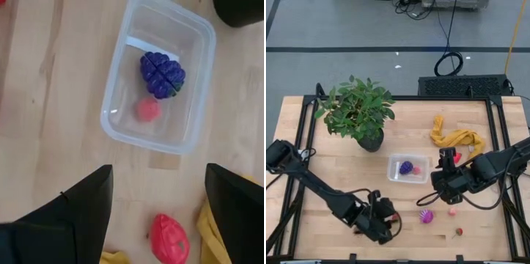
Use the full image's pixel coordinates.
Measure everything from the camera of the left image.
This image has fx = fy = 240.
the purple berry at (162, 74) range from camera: 11.3 inches
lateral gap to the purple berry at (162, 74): Right by 0.8 inches
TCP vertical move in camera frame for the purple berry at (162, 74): Up
